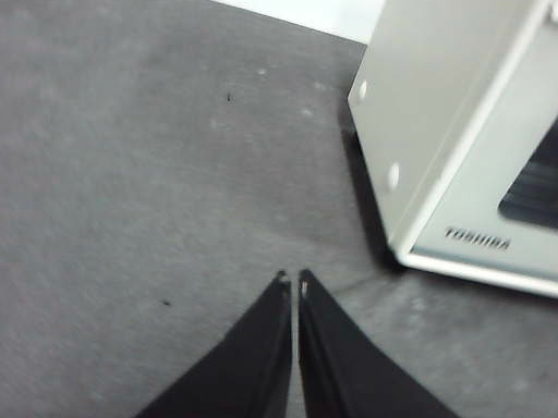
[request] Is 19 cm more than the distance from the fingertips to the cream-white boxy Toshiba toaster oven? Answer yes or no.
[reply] Yes
